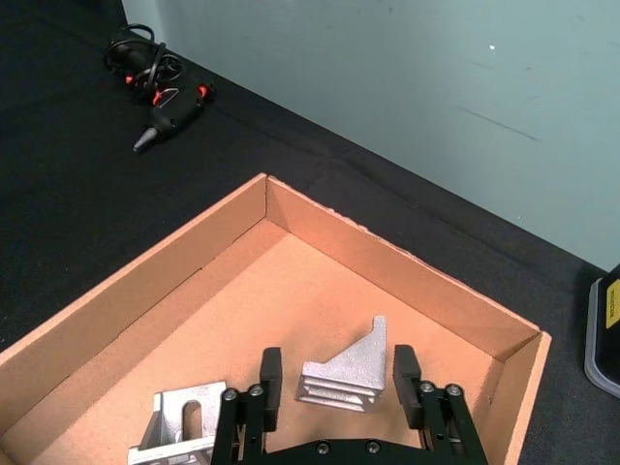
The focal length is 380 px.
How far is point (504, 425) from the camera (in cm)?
17.6
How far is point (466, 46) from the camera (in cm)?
51.3
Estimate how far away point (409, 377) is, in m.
0.147
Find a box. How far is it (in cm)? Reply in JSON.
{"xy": [269, 268], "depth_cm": 25.8}
